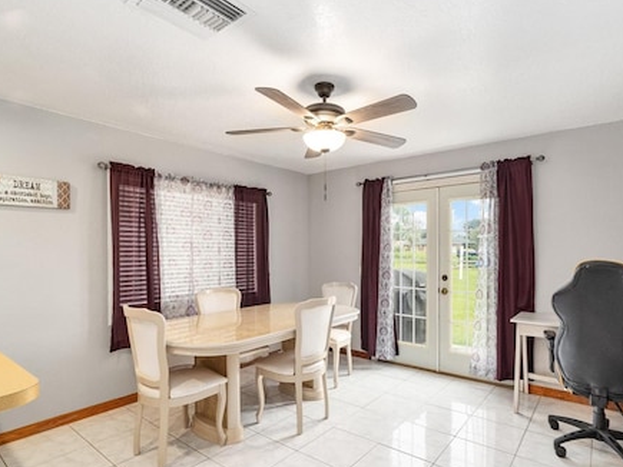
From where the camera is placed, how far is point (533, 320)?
2.86 m

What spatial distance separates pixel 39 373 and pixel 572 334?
3.79 m

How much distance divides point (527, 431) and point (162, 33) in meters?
3.45

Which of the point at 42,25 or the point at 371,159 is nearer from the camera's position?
the point at 42,25

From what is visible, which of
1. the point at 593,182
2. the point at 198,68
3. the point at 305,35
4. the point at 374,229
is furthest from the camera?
the point at 374,229

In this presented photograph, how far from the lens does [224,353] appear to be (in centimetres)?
231

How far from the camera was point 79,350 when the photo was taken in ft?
10.2

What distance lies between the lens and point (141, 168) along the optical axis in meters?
3.47

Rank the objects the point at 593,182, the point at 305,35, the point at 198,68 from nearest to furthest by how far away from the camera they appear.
the point at 305,35 → the point at 198,68 → the point at 593,182

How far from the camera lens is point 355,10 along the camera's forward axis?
1679 millimetres

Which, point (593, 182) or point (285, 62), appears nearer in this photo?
point (285, 62)

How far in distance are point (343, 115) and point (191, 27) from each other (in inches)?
35.7

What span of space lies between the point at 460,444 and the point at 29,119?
3.91 m

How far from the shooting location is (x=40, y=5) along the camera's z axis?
179 cm

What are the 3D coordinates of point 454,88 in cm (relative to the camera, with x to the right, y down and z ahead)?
(97, -97, 241)

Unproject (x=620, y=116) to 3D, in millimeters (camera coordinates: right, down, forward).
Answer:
(2546, -954, 2795)

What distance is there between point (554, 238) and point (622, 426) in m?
1.58

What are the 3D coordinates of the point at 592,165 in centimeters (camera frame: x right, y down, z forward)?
(246, -59, 298)

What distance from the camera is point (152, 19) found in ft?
6.08

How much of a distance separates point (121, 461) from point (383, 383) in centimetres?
232

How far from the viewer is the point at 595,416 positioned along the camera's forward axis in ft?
7.42

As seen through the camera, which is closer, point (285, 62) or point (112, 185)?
point (285, 62)

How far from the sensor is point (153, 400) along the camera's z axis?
2.34m
